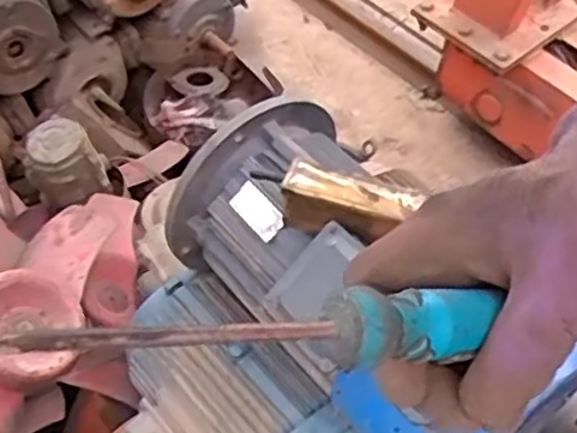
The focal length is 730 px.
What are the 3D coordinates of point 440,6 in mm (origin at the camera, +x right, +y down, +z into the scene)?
(355, -488, 1792)

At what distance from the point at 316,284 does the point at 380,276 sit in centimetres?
51.3

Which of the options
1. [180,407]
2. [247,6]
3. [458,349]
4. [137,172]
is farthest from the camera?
[247,6]

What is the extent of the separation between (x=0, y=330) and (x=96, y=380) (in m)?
0.173

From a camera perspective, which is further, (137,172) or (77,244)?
(137,172)

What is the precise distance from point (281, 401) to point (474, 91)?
1.175m

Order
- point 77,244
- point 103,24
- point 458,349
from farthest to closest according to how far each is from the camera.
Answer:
point 103,24, point 77,244, point 458,349

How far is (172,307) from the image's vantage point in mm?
1027

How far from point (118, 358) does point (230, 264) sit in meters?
0.380

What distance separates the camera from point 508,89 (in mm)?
1818

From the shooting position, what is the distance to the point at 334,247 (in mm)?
792

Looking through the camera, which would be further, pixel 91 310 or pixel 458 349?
pixel 91 310

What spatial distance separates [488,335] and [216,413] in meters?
0.736

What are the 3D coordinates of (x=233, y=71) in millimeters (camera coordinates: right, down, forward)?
(-150, -387, 2005)

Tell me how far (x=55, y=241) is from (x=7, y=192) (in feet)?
1.517

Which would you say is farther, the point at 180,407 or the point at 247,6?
the point at 247,6

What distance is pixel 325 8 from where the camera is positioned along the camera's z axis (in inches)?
93.52

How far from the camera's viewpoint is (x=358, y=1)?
2402 mm

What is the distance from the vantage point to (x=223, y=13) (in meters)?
2.180

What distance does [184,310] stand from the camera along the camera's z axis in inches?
40.41

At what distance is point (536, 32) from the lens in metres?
1.737

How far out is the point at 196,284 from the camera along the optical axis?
3.447 ft

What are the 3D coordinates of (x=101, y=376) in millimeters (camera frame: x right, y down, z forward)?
(-308, 262, 1178)
